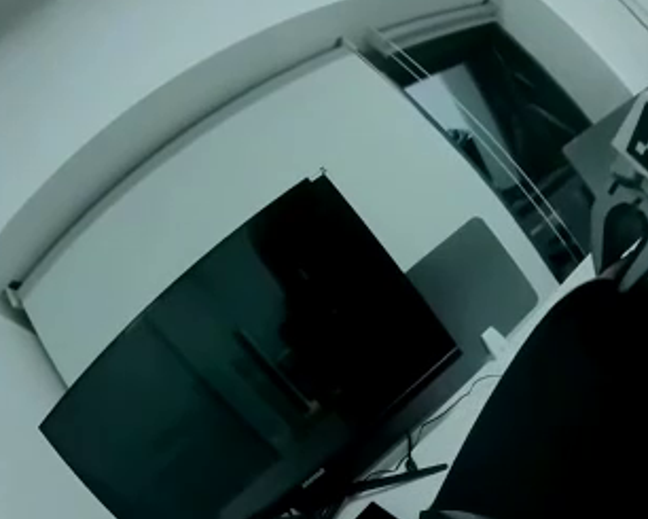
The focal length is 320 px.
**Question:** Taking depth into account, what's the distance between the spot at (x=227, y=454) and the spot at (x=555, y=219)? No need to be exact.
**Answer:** approx. 126 cm

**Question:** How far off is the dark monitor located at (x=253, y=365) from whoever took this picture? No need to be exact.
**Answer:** approx. 45 cm

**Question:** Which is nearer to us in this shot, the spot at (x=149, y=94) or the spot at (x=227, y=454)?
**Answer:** the spot at (x=227, y=454)

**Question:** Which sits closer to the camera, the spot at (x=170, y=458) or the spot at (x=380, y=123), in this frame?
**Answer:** the spot at (x=170, y=458)

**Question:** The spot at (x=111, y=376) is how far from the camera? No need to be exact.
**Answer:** approx. 43 cm

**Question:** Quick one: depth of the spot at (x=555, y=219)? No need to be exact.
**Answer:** approx. 103 cm

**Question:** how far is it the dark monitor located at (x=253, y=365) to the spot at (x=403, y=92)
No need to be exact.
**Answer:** approx. 96 cm

